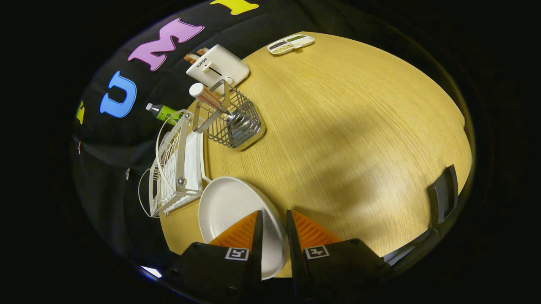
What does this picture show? A fisheye view from a gripper shows a wooden table with a white dish, a dish rack, a wire utensil basket and a toaster, with colorful letters on a black background.
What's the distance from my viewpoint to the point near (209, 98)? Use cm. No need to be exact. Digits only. 12
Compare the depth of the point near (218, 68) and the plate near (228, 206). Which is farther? point near (218, 68)
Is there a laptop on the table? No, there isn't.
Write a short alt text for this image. Gripper with orange-and-black fingers above a white dish on a wooden table with kitchen items.
